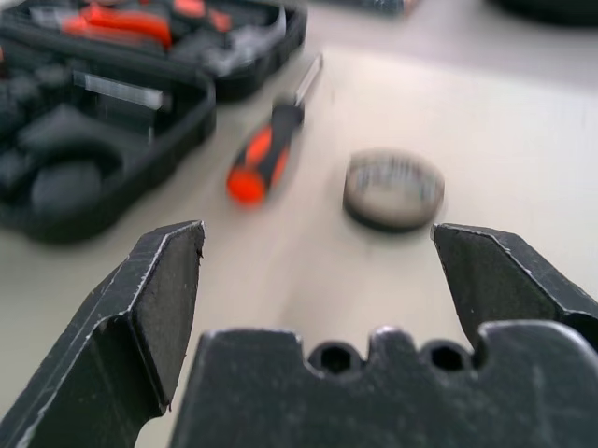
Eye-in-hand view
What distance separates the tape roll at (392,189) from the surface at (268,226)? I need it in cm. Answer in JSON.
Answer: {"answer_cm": 6.6}
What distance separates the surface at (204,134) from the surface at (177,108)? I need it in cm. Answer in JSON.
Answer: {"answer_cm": 3.2}
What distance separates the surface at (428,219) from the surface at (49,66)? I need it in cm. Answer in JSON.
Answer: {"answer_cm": 26.2}
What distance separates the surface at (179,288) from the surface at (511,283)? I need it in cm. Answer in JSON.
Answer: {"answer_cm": 6.7}
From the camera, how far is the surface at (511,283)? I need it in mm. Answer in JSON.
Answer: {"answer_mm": 70}
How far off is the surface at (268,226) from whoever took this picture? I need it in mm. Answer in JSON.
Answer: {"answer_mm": 187}
